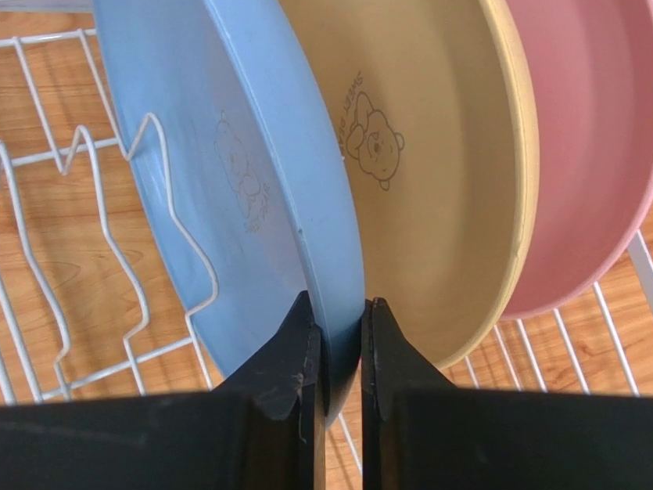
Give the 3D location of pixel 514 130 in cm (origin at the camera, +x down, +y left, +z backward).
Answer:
(-3.0, -4.9, -12.9)

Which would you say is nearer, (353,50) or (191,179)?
(353,50)

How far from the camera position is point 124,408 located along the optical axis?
0.035 metres

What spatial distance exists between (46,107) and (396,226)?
21.4cm

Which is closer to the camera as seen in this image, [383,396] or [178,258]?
[383,396]

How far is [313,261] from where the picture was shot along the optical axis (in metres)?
0.105

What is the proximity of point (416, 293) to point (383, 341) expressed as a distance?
0.243 ft

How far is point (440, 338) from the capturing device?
16.2cm

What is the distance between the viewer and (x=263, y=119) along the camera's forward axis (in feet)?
0.317

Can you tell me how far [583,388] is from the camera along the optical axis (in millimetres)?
364

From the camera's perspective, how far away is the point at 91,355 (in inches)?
10.50

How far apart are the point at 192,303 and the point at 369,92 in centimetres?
13.6

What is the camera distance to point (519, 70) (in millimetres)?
126

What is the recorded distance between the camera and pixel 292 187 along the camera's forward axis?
10.0cm

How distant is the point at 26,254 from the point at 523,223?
0.800ft

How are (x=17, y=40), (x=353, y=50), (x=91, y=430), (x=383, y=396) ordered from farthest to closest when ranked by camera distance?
(x=17, y=40), (x=353, y=50), (x=383, y=396), (x=91, y=430)

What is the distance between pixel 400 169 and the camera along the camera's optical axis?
0.558ft

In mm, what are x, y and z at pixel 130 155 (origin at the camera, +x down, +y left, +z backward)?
(-43, 94, -246)

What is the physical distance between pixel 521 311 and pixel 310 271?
0.504 feet

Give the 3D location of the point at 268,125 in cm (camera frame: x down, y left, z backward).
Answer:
(-2.3, 1.1, -9.7)

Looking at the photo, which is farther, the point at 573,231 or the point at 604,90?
the point at 573,231

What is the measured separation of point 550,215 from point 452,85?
0.096 m

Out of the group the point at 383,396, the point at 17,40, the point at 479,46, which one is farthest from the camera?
the point at 17,40
